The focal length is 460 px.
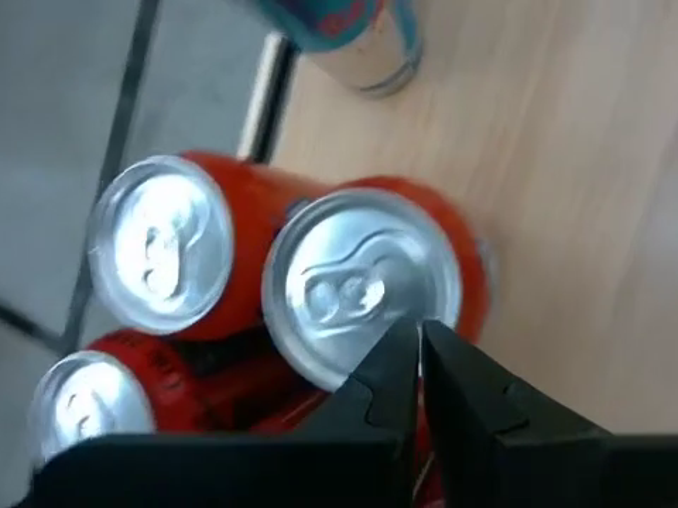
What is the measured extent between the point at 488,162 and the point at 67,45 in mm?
1765

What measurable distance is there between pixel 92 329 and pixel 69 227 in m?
0.344

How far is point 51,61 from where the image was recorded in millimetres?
1593

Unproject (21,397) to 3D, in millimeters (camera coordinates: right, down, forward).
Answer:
(-1107, 503, 1681)

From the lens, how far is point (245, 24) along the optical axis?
1.292 meters

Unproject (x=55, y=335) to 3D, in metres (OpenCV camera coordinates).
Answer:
(-0.950, 0.274, 1.610)

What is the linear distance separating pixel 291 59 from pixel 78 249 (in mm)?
1518

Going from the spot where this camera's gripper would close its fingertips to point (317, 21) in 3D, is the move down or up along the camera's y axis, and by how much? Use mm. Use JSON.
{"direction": "up", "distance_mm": 102}

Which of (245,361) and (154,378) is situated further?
(245,361)

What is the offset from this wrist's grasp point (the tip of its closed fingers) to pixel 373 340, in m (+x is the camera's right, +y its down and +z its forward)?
(-0.010, 0.002, 0.006)

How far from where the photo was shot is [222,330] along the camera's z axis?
153 mm

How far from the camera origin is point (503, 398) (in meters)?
0.065

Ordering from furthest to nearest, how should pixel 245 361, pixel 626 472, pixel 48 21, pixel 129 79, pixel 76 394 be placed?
pixel 48 21 → pixel 129 79 → pixel 245 361 → pixel 76 394 → pixel 626 472

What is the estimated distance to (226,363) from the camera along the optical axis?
17.8 centimetres

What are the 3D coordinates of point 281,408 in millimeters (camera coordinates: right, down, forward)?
(-23, 62, 186)

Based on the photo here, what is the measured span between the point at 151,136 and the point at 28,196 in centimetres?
56.3

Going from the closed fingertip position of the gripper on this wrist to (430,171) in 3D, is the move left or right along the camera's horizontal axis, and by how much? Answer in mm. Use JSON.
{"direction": "right", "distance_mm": 28}

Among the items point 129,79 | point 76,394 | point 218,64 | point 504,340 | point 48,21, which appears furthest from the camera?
point 48,21

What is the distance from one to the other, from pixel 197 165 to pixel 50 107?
178.3cm

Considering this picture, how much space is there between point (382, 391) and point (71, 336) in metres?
1.774

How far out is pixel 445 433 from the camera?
79 millimetres

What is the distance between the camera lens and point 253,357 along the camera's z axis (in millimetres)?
192

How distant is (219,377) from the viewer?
172 mm

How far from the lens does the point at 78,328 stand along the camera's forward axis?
5.147 feet

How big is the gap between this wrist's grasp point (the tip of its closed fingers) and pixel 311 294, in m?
0.030

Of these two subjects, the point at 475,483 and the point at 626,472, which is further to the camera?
the point at 475,483
